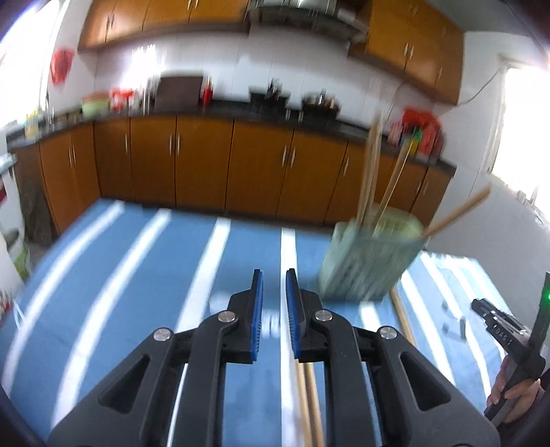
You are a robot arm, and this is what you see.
Give me the depth of the spot at column 176, row 147. (in centimeters) Just the number. -> 125
Which one is closer to the lens, the red bottle at pixel column 206, row 94 or the blue cloth at pixel column 144, row 275, in this image? -> blue cloth
How far is the dark counter at pixel column 226, row 112 from where the picture was taken in centimeters? Just the number. -> 125
What's the distance from my viewpoint to the dark board at pixel column 179, row 92 in centimeters? Just the number. -> 144
what's the real distance the dark board at pixel column 179, row 92 to the dark counter at pixel column 226, row 112
(in centimeters) Just the number. -> 67
Which lies at the greater depth: the spot at column 336, row 239 or the spot at column 290, row 194? -> spot at column 290, row 194
